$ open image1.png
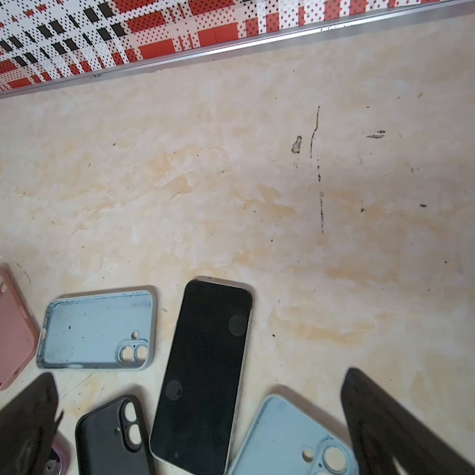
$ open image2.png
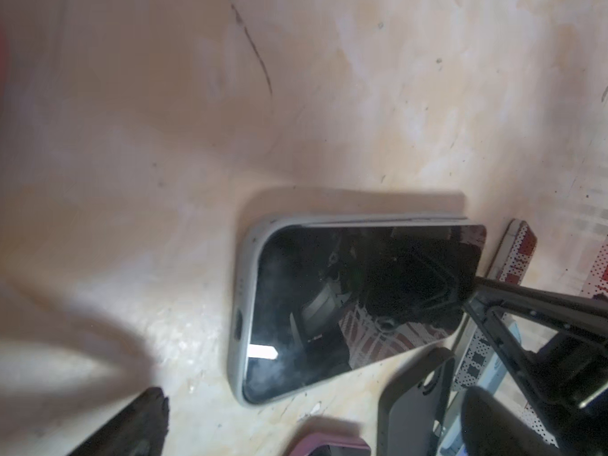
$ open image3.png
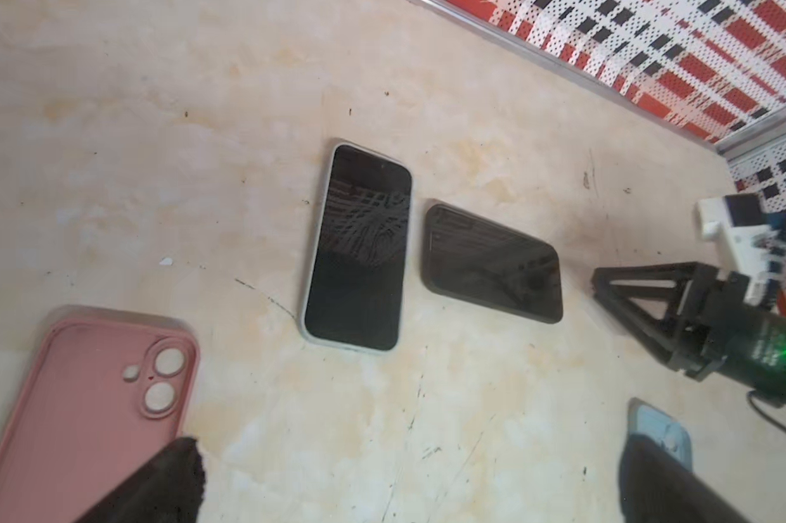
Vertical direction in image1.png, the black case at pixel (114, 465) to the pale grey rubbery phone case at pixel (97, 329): up.
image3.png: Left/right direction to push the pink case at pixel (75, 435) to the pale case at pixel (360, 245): right.
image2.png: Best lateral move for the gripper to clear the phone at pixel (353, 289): left.
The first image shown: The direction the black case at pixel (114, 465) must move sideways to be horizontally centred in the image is right.
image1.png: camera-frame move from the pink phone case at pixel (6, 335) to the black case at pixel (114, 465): 0.169 m to the right, 0.073 m down and 0.108 m back
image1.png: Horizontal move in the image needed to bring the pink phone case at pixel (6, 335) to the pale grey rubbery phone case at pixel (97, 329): right.
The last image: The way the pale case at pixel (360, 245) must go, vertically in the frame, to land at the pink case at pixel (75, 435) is down.
